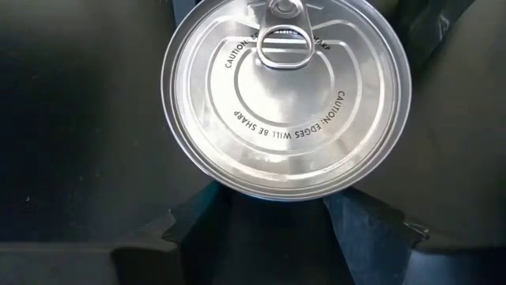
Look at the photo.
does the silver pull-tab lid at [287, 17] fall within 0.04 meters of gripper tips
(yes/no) no
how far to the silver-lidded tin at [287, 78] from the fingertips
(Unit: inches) I estimate 1.9 inches.
